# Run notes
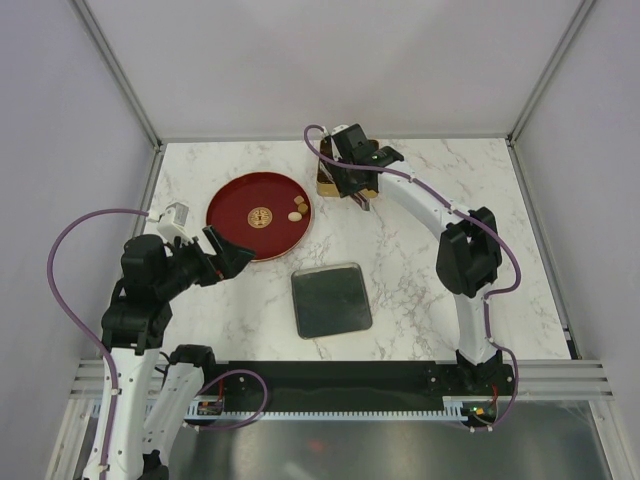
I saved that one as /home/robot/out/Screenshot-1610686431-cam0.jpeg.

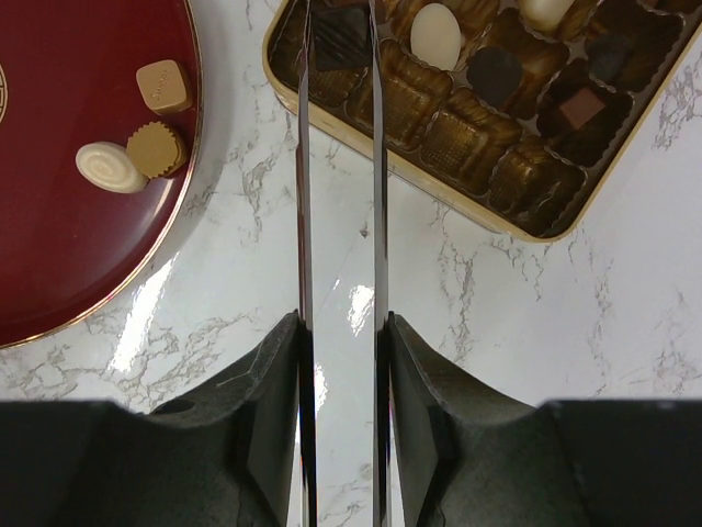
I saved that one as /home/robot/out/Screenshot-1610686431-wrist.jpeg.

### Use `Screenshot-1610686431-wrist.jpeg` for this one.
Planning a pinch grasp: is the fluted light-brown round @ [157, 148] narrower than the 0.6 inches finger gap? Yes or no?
no

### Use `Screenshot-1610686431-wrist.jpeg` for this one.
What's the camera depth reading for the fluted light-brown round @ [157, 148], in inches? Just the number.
9.2

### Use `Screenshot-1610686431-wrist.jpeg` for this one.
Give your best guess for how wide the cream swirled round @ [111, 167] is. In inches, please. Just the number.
1.0

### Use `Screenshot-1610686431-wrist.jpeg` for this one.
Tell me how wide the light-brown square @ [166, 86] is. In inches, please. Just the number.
1.0

